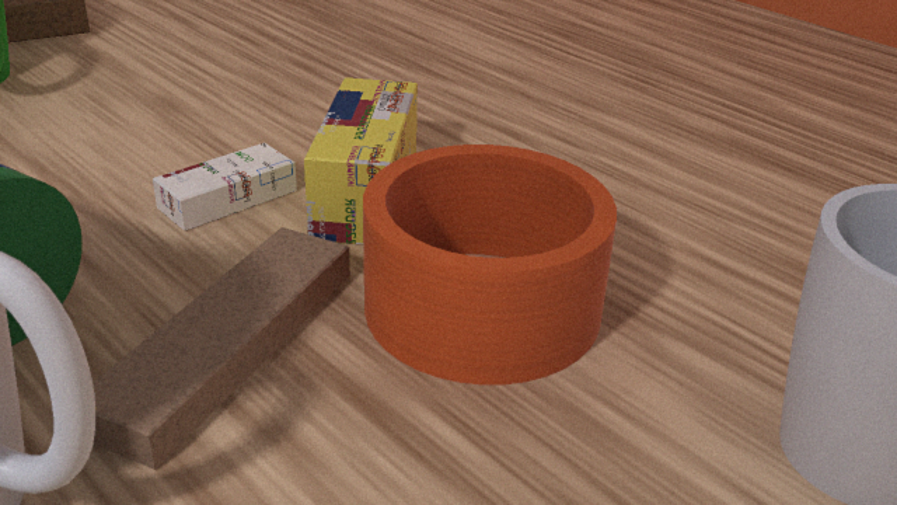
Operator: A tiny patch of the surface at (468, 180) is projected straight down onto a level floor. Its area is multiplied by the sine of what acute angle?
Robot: 0°
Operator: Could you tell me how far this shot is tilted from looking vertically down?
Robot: 57°
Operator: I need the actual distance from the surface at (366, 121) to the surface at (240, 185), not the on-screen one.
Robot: 6.3cm
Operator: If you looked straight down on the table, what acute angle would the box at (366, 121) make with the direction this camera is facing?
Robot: 4°
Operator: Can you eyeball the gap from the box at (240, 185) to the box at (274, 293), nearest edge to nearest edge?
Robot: 4.3cm
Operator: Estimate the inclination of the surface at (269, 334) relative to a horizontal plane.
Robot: 89°
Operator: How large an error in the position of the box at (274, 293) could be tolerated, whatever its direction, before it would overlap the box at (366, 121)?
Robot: 1.5cm
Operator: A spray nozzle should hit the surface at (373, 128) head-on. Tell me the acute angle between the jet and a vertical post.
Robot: 0°
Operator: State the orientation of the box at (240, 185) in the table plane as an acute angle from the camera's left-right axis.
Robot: 42°
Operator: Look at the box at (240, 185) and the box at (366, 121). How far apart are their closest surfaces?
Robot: 1.5cm
